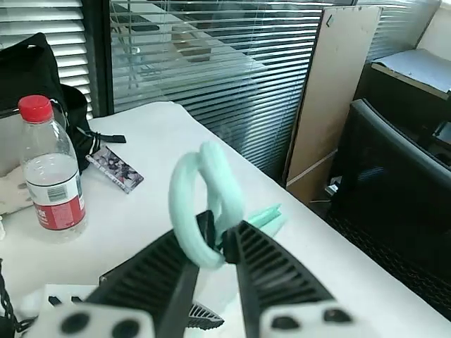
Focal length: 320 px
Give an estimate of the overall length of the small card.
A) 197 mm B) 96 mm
B
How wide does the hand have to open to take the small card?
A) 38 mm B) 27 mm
A
